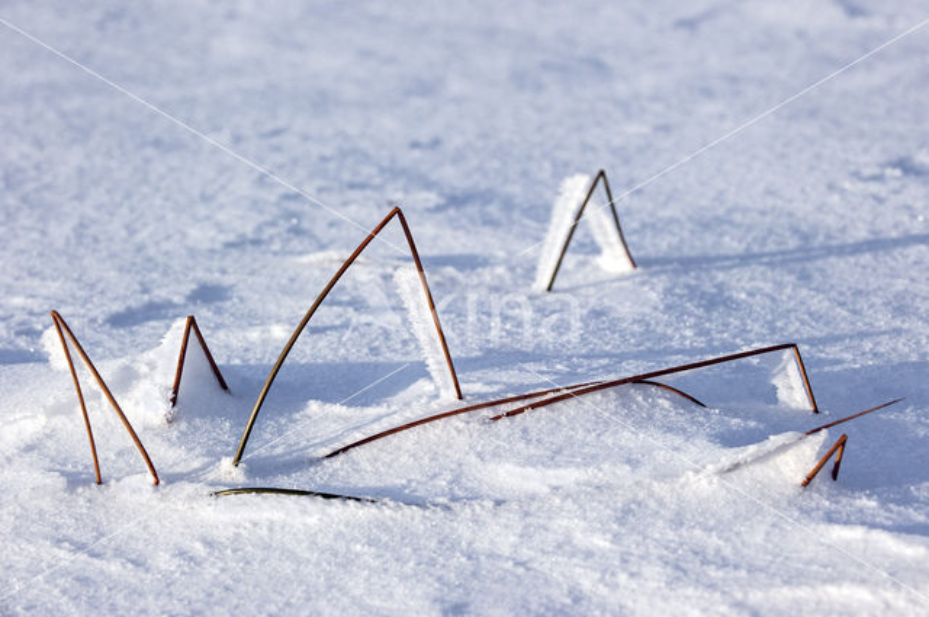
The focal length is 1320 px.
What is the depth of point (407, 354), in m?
1.285
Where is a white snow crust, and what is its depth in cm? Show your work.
Location: (424, 328)
Opposite edges: (402, 267), (449, 398)
Apparent span = sqrt((449 - 402)^2 + (398 - 267)^2) = 139 px
True span: about 12.0 cm
Depth = focal length * true span / apparent span = 1320 * 12.0 / 139 = 114.0 cm
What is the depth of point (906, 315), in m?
1.345
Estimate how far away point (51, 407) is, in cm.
111.2
